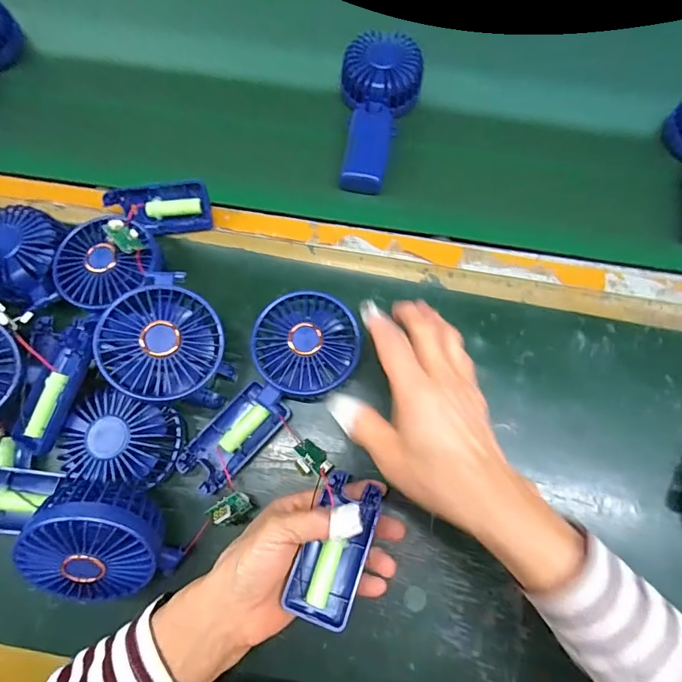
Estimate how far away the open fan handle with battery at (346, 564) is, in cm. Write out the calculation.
Opposite edges: (369, 484), (316, 625)
Real span ≈ 10.5 cm
Apparent span = √((369 - 316)² + (625 - 484)²) = 151 px
Focal length ≈ 420 px
Distance from the camera = focal length · real span / apparent span = 420 · 10.5 / 151 = 29.2 cm
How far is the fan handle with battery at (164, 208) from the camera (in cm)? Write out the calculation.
Opposite edges: (104, 206), (208, 196)
Real span ≈ 9.8 cm
Apparent span = √((208 - 104)² + (206 - 196)²) = 104 px
Distance from the camera = focal length · real span / apparent span = 420 · 9.8 / 104 = 39.6 cm
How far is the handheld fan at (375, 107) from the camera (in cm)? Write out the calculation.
Opposite edges: (385, 32), (370, 195)
Real span ≈ 16.6 cm
Apparent span = √((385 - 370)² + (195 - 32)²) = 164 px
Distance from the camera = focal length · real span / apparent span = 420 · 16.6 / 164 = 42.5 cm
